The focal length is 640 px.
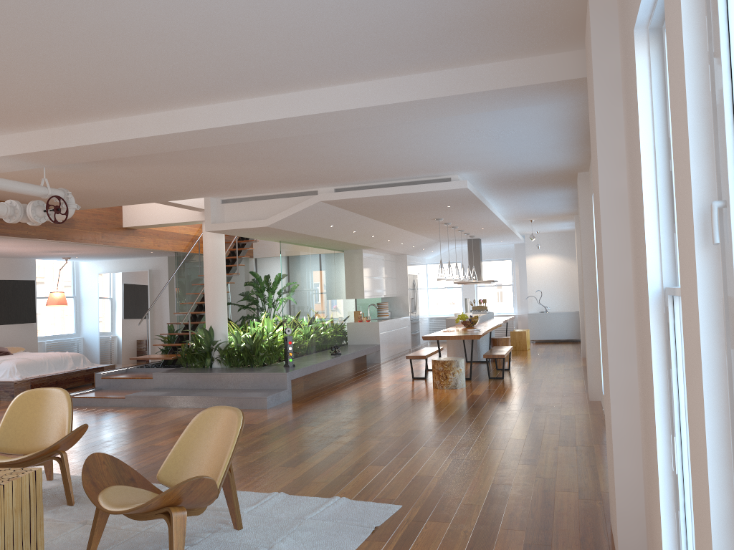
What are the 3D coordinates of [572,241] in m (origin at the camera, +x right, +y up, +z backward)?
(5.10, 0.83, -15.80)

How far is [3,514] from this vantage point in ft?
10.0

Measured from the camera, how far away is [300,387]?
9.52 m

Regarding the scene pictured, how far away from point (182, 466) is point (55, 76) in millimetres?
2512

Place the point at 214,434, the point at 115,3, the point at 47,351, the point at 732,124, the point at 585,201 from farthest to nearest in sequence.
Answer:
the point at 47,351 → the point at 585,201 → the point at 214,434 → the point at 115,3 → the point at 732,124

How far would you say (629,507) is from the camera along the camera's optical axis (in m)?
2.98

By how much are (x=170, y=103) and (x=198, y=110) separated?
0.20m

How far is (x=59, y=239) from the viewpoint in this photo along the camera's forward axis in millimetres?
8718

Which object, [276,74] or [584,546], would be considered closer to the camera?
[584,546]

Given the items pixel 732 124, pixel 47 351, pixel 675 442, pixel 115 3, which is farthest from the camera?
pixel 47 351

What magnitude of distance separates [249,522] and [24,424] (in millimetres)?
2120

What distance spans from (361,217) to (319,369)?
92.9 inches

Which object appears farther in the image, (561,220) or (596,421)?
(561,220)

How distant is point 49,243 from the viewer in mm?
9689

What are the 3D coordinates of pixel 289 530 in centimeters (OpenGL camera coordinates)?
(-45, -148, -369)

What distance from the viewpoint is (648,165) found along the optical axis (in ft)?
7.91

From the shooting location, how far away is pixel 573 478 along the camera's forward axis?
14.7 feet

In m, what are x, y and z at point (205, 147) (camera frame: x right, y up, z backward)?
(-1.33, 1.05, -5.22)

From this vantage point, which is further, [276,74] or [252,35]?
[276,74]

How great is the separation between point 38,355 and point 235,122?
7.85 m

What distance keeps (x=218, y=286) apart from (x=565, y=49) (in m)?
6.80

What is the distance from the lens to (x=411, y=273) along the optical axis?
15.3 metres

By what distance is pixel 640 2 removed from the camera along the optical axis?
220 centimetres
